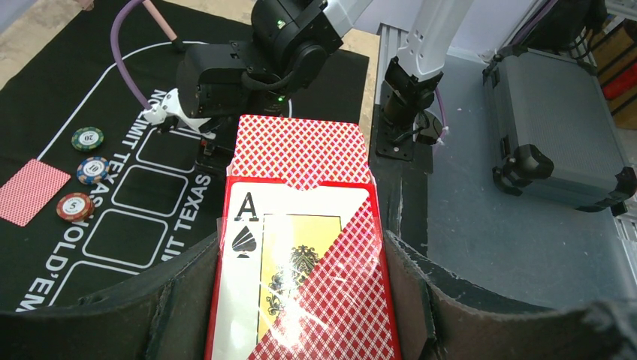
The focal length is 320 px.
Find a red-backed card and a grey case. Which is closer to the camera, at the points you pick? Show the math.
Red-backed card: pixel (301, 300), depth: about 10.9 cm
Grey case: pixel (560, 163), depth: about 54.5 cm
Compare the depths: 10.9 < 54.5
Closer: red-backed card
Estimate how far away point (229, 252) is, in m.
0.114
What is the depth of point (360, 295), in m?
0.112
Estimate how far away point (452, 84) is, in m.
0.740
